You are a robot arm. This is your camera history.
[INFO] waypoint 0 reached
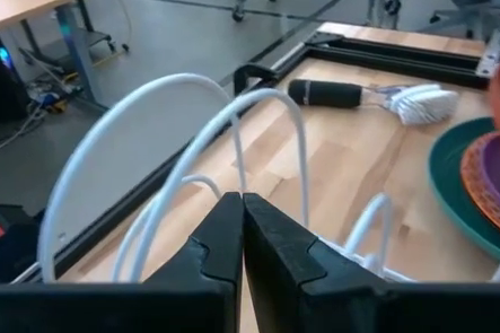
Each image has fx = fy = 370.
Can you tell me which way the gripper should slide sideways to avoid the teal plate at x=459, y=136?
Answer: left
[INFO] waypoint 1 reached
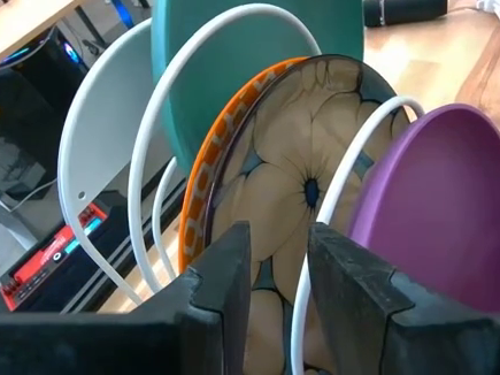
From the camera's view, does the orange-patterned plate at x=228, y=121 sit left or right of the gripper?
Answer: left
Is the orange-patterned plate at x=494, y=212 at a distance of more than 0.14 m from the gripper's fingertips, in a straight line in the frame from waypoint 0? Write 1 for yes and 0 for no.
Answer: 1
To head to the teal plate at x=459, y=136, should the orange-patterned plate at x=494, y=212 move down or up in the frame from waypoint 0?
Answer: up
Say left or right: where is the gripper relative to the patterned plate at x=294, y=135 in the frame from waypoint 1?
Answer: left
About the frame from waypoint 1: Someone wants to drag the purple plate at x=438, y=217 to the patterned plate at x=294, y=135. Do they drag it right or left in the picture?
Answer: left
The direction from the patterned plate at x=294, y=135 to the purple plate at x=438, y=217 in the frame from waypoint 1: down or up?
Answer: down
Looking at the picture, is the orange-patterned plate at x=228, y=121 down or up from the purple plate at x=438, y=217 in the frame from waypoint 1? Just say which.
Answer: up
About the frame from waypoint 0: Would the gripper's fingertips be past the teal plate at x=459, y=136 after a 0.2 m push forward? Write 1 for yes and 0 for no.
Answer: 0
